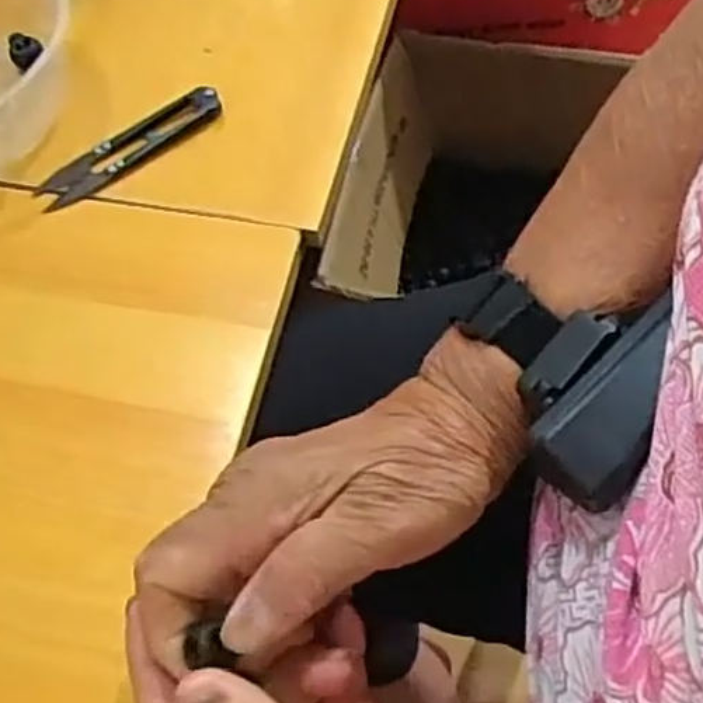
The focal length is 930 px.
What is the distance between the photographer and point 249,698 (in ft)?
0.896

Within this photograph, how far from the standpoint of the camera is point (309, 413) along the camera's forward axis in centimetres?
41.4

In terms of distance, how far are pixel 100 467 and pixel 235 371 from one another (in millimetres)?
71

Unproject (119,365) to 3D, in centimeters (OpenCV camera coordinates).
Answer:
(-10.3, 0.6, 41.6)

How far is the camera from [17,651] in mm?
366

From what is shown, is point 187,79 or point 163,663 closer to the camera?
point 163,663

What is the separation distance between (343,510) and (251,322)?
6.46 inches

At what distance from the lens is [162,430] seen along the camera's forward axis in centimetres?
40.2

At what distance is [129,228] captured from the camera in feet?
1.471

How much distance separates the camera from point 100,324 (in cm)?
42.6

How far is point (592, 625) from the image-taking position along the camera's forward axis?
28.8 cm

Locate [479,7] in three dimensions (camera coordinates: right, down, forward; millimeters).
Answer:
(125, -337, 902)

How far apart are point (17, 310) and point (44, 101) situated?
0.420ft

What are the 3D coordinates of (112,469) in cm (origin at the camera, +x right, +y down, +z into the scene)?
(-10.1, 5.0, 39.5)

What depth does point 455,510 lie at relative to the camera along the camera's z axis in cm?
28.8

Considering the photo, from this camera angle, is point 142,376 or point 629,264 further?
point 142,376

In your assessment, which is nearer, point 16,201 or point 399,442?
point 399,442

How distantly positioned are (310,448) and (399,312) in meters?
0.155

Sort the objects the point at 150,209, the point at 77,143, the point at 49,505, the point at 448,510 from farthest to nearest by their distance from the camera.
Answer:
1. the point at 77,143
2. the point at 150,209
3. the point at 49,505
4. the point at 448,510

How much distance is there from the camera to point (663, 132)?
0.297 m

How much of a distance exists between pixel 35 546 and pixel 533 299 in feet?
0.749

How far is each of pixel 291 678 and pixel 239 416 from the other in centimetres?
13.2

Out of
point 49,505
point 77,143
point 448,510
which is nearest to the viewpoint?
point 448,510
